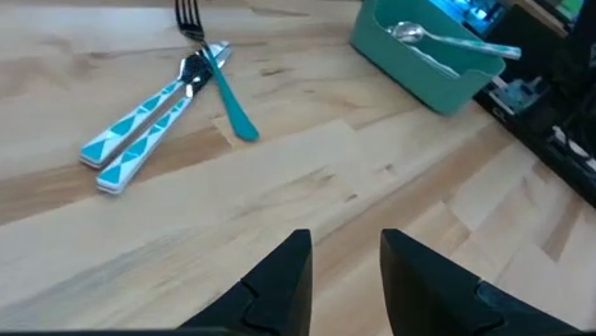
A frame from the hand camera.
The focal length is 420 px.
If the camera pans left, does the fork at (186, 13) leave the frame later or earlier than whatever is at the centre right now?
later
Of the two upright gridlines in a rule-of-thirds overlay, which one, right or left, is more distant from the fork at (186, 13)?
right
